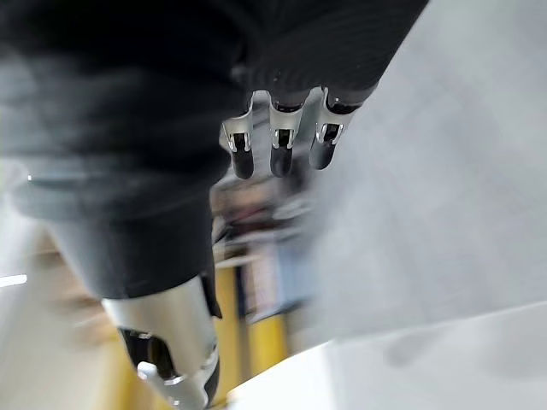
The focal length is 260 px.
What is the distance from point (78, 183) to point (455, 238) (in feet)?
3.461

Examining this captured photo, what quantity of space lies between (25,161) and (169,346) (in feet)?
0.191

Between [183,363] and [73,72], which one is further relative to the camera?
[183,363]

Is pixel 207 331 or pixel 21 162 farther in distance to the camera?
pixel 207 331

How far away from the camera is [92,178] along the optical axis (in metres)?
0.049

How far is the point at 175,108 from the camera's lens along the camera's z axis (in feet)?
0.156

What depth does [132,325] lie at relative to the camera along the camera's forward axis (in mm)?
69

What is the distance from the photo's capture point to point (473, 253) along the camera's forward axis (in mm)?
822

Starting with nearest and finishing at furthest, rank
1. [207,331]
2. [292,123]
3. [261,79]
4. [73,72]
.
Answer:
[73,72], [261,79], [207,331], [292,123]

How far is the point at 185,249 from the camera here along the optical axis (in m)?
0.066

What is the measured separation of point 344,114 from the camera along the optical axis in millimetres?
131

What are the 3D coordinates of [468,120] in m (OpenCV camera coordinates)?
(0.653, -0.304, 0.819)

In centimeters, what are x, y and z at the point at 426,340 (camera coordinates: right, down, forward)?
(13.9, 10.9, 22.1)

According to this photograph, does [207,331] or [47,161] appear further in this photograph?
[207,331]

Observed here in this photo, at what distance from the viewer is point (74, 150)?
0.151 ft

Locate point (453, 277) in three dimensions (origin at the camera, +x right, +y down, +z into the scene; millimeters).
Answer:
(638, 212, 869)

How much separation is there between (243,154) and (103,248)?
110 mm

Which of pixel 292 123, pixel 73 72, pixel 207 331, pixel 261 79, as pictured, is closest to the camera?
pixel 73 72

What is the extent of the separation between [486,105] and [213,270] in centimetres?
106.8

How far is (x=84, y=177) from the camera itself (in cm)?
4.9

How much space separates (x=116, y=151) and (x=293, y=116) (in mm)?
115

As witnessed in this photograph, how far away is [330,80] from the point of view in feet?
0.215

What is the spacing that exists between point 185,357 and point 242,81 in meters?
0.079
